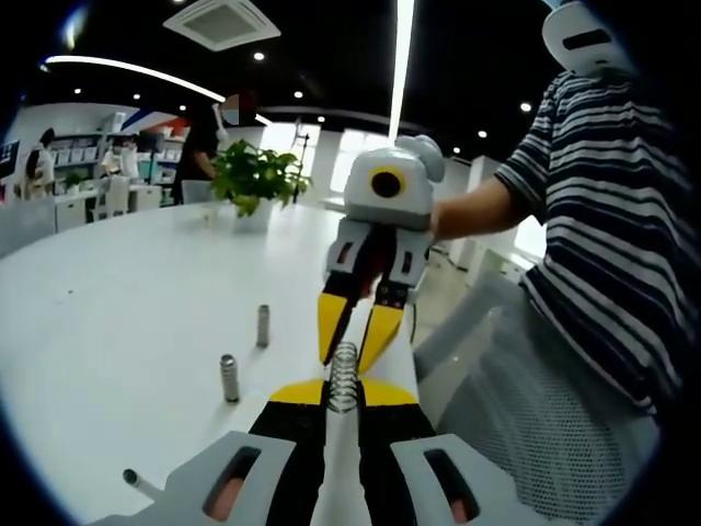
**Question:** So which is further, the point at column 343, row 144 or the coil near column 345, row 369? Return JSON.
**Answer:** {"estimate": "point at column 343, row 144"}

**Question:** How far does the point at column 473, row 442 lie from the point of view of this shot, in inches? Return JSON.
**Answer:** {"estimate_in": 6.2}

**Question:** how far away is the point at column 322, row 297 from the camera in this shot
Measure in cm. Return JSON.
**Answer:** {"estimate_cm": 16.2}

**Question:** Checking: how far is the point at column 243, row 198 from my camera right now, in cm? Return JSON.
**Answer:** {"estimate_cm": 67.7}

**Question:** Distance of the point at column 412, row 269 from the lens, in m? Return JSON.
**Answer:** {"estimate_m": 0.174}

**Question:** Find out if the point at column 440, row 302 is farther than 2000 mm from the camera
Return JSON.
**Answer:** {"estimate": true}

